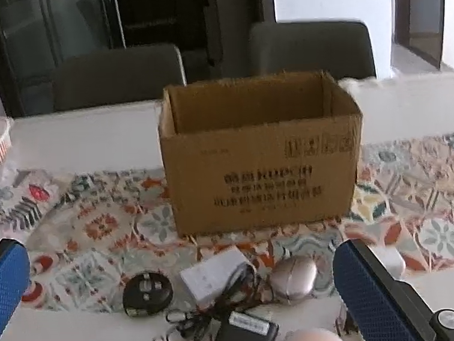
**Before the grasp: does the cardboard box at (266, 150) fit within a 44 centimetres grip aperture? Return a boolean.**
True

